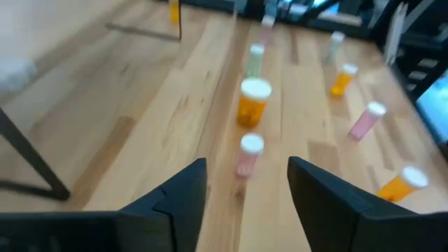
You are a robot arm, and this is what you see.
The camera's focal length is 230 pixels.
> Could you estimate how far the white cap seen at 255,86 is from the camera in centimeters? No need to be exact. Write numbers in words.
thirty-three centimetres
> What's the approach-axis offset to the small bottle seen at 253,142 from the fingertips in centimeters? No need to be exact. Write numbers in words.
fifteen centimetres
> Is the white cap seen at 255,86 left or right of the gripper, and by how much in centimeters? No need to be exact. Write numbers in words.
right three centimetres
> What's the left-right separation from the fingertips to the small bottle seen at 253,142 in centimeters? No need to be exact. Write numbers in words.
right two centimetres
